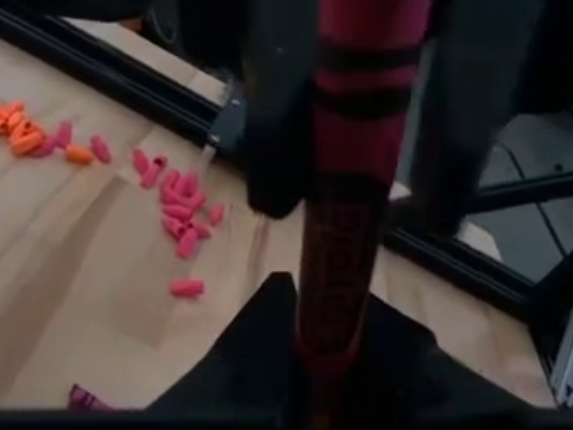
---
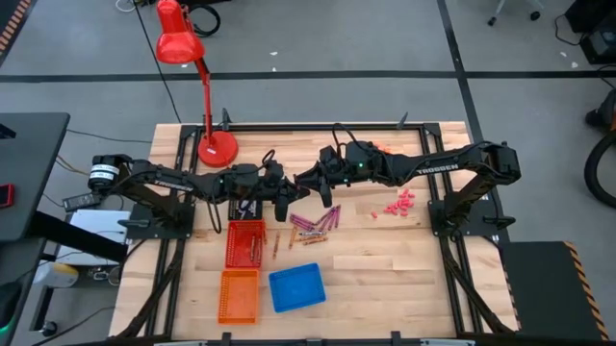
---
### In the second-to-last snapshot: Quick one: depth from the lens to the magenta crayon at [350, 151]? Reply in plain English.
The depth of the magenta crayon at [350, 151] is 2.2 in.

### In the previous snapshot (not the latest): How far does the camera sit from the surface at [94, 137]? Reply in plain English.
Measured from the camera, the surface at [94, 137] is 19.0 in away.

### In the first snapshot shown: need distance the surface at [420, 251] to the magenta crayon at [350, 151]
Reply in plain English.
Measured point to point, the surface at [420, 251] and the magenta crayon at [350, 151] are 22.8 in apart.

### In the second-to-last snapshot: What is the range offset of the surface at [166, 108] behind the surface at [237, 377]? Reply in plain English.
The front-to-back separation from the surface at [237, 377] back to the surface at [166, 108] is 19.7 in.

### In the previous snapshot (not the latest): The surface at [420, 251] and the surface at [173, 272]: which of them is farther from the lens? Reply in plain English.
In terms of distance to the camera, between the surface at [420, 251] and the surface at [173, 272] the larger belongs to the surface at [420, 251].

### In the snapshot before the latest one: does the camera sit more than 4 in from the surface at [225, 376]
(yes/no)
No

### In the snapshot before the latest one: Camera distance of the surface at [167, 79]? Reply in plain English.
The camera sees the surface at [167, 79] at a depth of 23.8 in.

